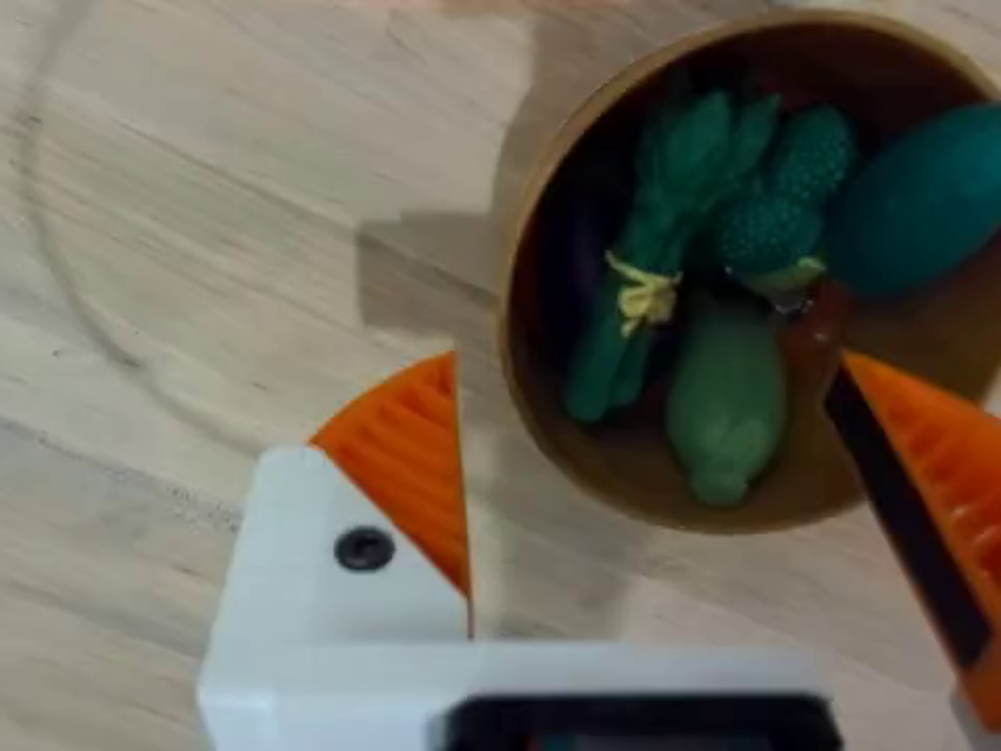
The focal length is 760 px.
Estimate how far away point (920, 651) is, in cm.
34.4
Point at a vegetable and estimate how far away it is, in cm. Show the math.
Location: (728, 389)
Endpoints: (708, 504), (746, 309)
Size in pixels = sqrt((746 - 708)^2 + (504 - 309)^2) = 199 px
Physical size: about 6.5 cm
Distance = focal length * physical size / size in pixels = 760 * 6.5 / 199 = 24.8 cm
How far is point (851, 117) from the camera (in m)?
0.222
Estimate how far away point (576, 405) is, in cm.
24.0
